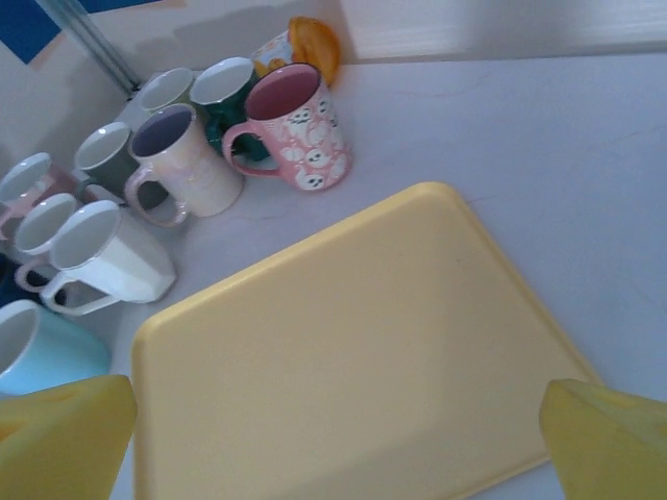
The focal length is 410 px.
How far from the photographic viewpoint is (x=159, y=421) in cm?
39.2

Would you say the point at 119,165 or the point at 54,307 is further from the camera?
the point at 119,165

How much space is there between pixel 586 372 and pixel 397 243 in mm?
192

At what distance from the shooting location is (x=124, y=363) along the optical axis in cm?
44.6

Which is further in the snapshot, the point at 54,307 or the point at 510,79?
the point at 510,79

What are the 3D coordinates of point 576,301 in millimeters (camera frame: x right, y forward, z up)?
(197, 327, -41)

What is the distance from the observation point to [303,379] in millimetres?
366

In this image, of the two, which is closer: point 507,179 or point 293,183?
point 507,179

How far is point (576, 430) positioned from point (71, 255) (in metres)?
0.459

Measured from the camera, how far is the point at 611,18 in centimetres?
44.8

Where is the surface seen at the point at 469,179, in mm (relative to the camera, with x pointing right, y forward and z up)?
(144, 425, 73)

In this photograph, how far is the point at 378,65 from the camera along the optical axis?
58.4 centimetres

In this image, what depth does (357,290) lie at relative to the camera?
39.7 cm

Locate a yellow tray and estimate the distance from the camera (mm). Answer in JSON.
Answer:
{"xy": [354, 353], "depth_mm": 364}

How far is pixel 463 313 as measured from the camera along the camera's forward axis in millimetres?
350

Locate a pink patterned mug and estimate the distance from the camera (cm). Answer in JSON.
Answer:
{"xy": [302, 130], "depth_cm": 41.1}

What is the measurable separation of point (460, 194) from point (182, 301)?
0.319m

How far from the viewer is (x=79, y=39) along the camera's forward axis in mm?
770

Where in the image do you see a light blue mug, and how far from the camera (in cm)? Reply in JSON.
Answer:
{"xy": [42, 349], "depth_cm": 37.2}

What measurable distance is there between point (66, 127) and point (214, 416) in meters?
0.689
